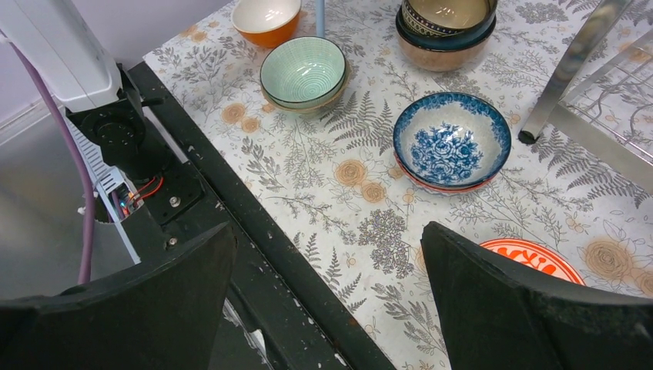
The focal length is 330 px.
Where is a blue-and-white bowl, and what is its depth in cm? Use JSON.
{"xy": [452, 139], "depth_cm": 39.8}
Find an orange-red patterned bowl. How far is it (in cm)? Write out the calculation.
Pixel: (264, 18)
Opposite edges: (232, 24), (297, 24)
Apparent span = 297 - 232 = 65 px
Actual span ~ 10.5 cm
Distance = focal length * actual span / apparent span = 330 * 10.5 / 65 = 53.3 cm
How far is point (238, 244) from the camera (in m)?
0.408
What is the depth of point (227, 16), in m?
0.637
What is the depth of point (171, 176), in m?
0.463
